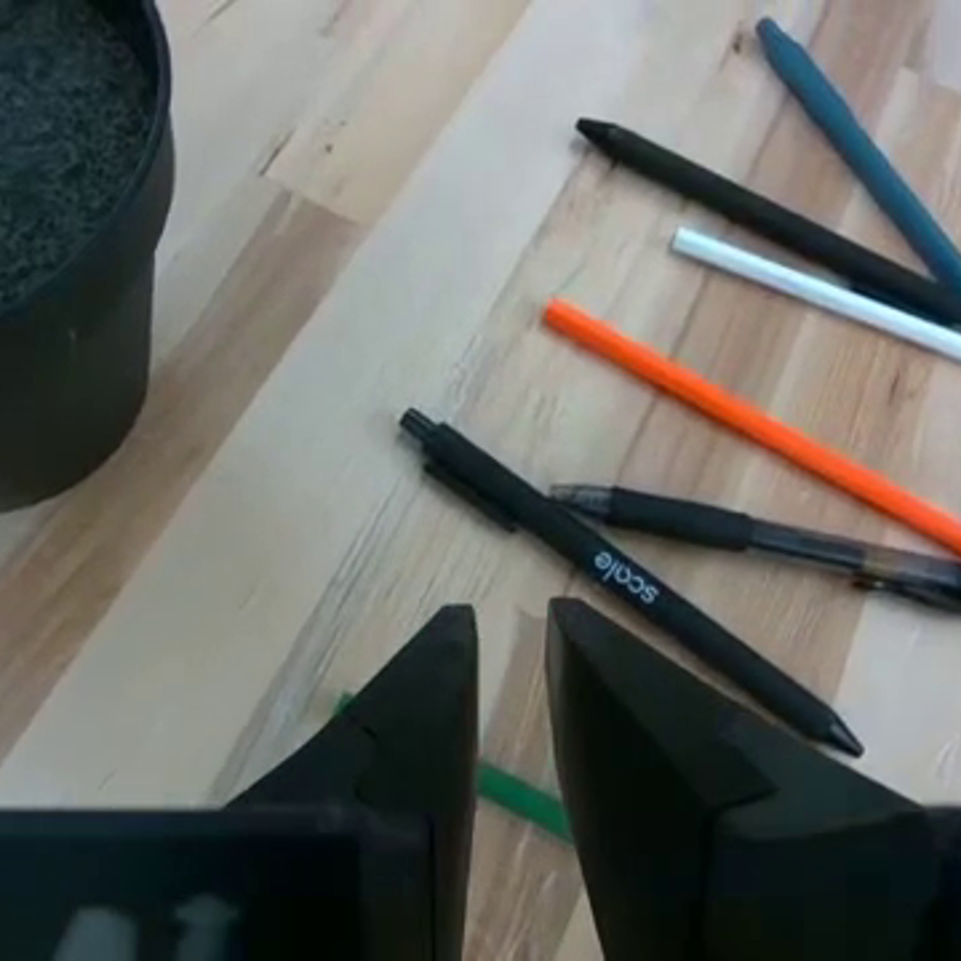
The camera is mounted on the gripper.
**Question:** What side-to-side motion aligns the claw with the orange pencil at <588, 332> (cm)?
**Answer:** Approximately 3.7 centimetres to the right.

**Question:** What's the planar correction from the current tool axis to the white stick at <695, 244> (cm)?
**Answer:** Shift 7.5 centimetres to the right and 3.5 centimetres up.

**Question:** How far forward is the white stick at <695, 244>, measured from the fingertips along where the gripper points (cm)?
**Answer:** Still 18.9 centimetres.

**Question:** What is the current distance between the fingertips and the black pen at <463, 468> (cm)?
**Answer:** About 12.5 centimetres.

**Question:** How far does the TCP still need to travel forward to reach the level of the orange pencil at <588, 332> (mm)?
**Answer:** Approx. 161 millimetres.

